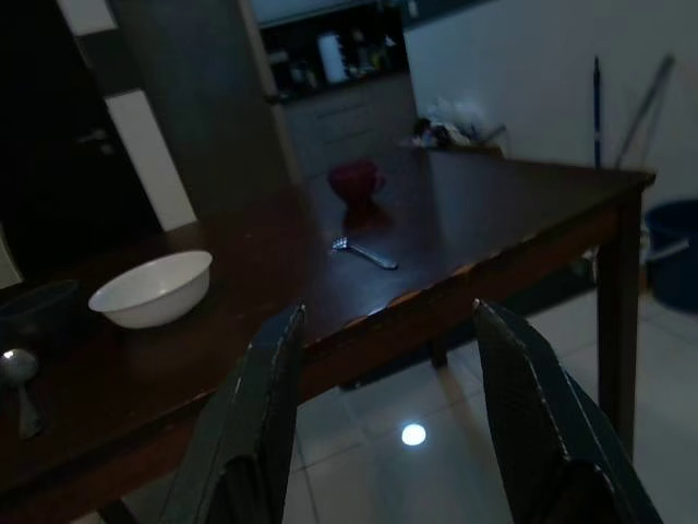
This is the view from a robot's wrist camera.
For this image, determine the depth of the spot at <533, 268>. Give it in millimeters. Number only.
508
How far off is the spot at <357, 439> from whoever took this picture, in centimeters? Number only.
112.1
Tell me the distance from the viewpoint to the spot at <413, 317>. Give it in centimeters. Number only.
45.8
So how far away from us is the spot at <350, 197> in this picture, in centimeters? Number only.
78.5
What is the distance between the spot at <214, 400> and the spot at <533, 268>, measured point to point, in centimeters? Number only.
48.9
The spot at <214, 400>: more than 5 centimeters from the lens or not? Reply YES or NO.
YES
